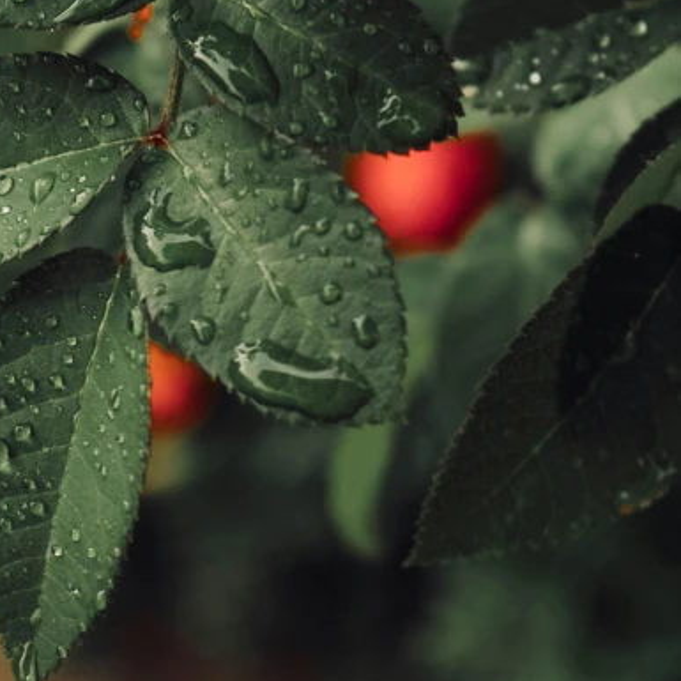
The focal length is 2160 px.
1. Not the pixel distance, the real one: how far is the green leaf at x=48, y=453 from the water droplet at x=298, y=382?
~0.025m
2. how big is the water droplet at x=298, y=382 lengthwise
~0.012m
